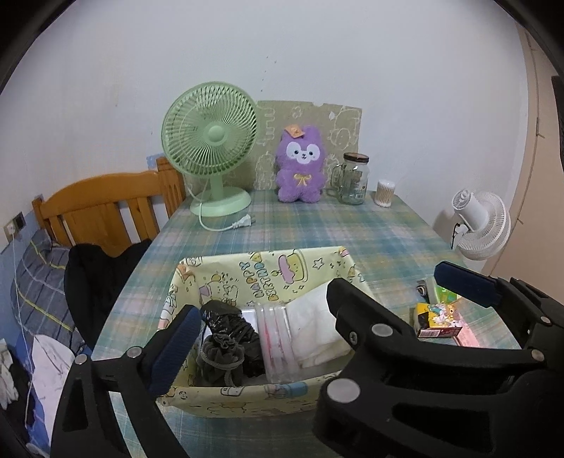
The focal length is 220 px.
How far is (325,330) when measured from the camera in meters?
0.193

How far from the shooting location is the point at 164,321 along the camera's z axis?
0.160 metres

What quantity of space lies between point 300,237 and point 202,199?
0.301 meters

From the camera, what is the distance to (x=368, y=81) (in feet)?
1.574

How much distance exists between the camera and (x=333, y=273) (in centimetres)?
26.1

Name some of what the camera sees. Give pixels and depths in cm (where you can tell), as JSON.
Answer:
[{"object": "yellow cartoon-print box", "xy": [268, 268], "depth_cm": 24.7}, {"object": "folded white cloth", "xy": [317, 324], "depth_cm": 20.4}, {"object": "glass jar", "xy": [353, 180]}, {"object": "white fan", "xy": [483, 226]}, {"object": "black crinkled bag", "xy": [229, 317], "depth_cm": 23.6}, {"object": "patterned board", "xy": [338, 120], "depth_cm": 55.9}]

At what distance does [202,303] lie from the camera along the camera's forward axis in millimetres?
256

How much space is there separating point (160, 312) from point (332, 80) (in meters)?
0.698

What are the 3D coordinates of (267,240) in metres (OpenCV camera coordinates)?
(-0.033, -0.011, 0.438)

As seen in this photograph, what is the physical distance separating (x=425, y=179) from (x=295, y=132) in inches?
20.74

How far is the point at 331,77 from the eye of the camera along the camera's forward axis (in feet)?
1.565

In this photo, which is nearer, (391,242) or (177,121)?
(177,121)

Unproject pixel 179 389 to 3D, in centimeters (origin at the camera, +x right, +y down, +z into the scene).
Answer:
(-7.1, 9.8, 11.2)

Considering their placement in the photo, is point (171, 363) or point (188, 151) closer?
point (171, 363)

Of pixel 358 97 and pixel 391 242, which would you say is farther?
pixel 358 97

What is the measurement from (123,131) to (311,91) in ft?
2.004

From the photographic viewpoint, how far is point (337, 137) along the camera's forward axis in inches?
23.25

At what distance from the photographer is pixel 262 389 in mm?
119
